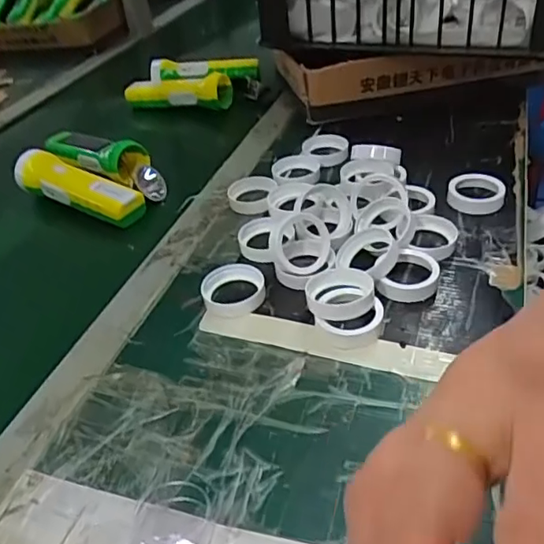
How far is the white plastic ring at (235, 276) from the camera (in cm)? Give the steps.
Endpoints: (200, 290), (265, 290)
Actual span ≈ 5.6 cm
Span in pixels = 265 - 200 = 65 px
Focal length ≈ 560 px
Distance = focal length × actual span / span in pixels = 560 × 5.6 / 65 = 48.2 cm
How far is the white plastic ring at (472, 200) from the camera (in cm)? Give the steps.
Endpoints: (446, 194), (505, 194)
Actual span ≈ 5.9 cm
Span in pixels = 505 - 446 = 59 px
Distance = focal length × actual span / span in pixels = 560 × 5.9 / 59 = 56.0 cm
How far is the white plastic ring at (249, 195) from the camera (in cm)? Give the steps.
Endpoints: (228, 187), (276, 187)
Actual span ≈ 5.1 cm
Span in pixels = 276 - 228 = 48 px
Distance = focal length × actual span / span in pixels = 560 × 5.1 / 48 = 59.5 cm
